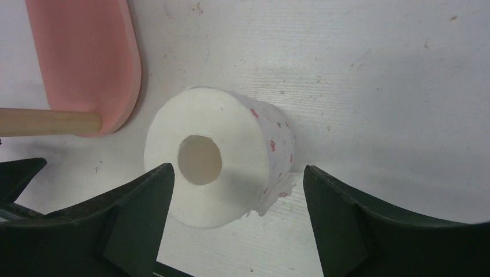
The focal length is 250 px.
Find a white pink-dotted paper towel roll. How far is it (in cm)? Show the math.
Position in the image: (220, 133)
Edge pixels: (212, 227), (225, 92)
Span in pixels = sqrt((225 - 212)^2 + (227 - 92)^2) = 136 px
Actual span ≈ 10.3 cm
Distance from the camera = focal length * actual span / span in pixels = 250 * 10.3 / 136 = 18.9 cm
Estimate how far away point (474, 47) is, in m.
0.220
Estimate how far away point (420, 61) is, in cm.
23.4
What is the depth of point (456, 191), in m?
0.229
